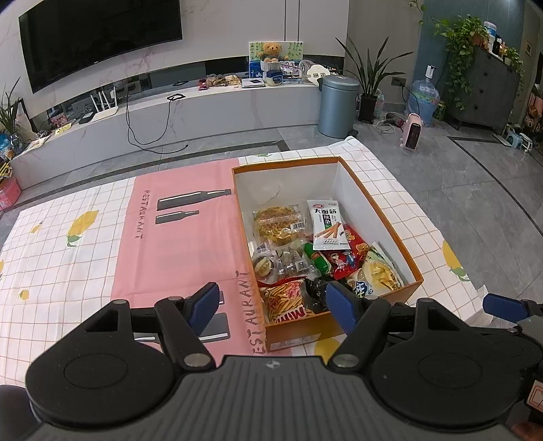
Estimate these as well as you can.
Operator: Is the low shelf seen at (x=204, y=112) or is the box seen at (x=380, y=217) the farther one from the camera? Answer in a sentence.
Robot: Of the pair the low shelf seen at (x=204, y=112) and the box seen at (x=380, y=217), the one farther out is the low shelf.
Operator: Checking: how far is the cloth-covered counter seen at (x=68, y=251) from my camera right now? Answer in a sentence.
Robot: The cloth-covered counter seen at (x=68, y=251) lies at roughly 43.0 cm from the camera.
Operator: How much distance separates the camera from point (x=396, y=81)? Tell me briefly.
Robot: The camera sees point (x=396, y=81) at a depth of 178.2 cm.
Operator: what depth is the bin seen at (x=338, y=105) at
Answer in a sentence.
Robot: The camera sees the bin seen at (x=338, y=105) at a depth of 139.3 cm.
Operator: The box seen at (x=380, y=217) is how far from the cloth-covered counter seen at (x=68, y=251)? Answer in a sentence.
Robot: The 3D distance between the cloth-covered counter seen at (x=68, y=251) and the box seen at (x=380, y=217) comes to 63.2 cm.
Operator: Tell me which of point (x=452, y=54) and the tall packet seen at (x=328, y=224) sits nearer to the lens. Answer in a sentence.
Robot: Of the tall packet seen at (x=328, y=224) and point (x=452, y=54), the one nearer the lens is the tall packet seen at (x=328, y=224).
